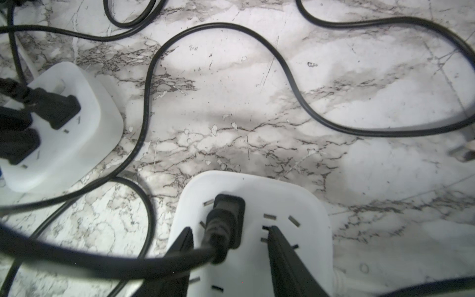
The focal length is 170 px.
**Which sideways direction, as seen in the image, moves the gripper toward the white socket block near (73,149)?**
Left

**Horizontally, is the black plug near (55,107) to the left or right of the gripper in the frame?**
Left

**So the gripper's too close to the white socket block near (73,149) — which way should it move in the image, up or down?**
Down

